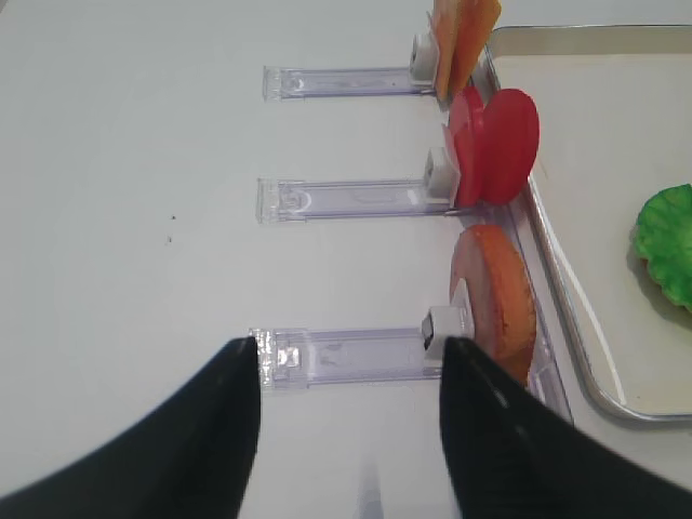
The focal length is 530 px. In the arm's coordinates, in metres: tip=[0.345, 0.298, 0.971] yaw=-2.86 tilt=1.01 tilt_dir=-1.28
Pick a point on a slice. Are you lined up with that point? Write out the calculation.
Slice: pixel (487, 258)
Going straight down, the gripper lands at: (359, 512)
Gap right in the picture ≈ 0.066 m
Gap up in the picture ≈ 0.093 m
Picture right, in the arm's axes = (cos(yaw), sin(yaw)) = (cos(-2.86), sin(-2.86)) = (-0.961, -0.278)
Picture up, in the arm's axes = (-sin(yaw), cos(yaw)) = (0.278, -0.961)
Move = gap right * picture right + gap up * picture up = 0.066 * (-0.961, -0.278) + 0.093 * (0.278, -0.961) = (-0.038, -0.108) m
Target = tip + move = (0.345, 0.298) + (-0.038, -0.108) = (0.307, 0.190) m
Length of the move = sqrt((-0.038)^2 + (-0.108)^2) = 0.114 m
Lined up (within 0.02 m)? 0.114 >= 0.02, so no
